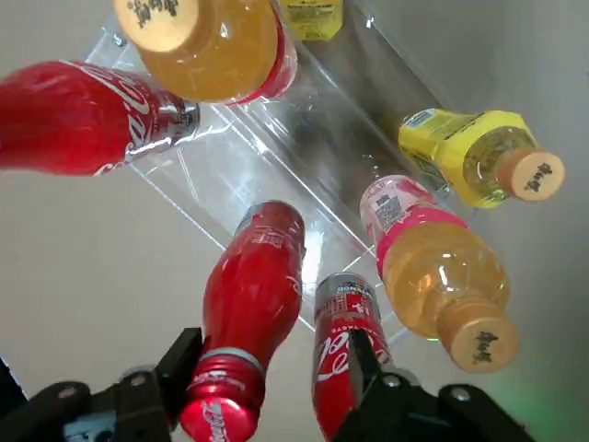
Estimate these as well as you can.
(1) How far back from the lens is point column 115, row 139?
Solution: The depth of point column 115, row 139 is 159 mm.
(2) How distant is point column 571, row 349 from point column 115, row 139?
Solution: As the crow flies, point column 115, row 139 to point column 571, row 349 is 604 mm.
(3) What's the straight distance from point column 374, row 16 over to point column 360, row 100?
Solution: The Euclidean distance from point column 374, row 16 to point column 360, row 100 measures 85 mm.
(4) How far is point column 87, row 383 from me, looking through this camera?
Solution: The estimated depth of point column 87, row 383 from the camera is 563 mm.
(5) Depth estimate for point column 259, row 93, please.
Solution: From where the picture was taken, point column 259, row 93 is about 213 mm away.
(6) Where along the depth axis is point column 269, row 317, counting from the camera?
Solution: Looking through the camera, point column 269, row 317 is about 154 mm away.
(7) Please determine how far apart point column 259, row 93 and point column 87, row 383 are.
Solution: Straight-line distance, point column 259, row 93 to point column 87, row 383: 572 mm.
(8) Is point column 571, row 349 nearer than 200 mm to the camera or not? Return a boolean.
Solution: False
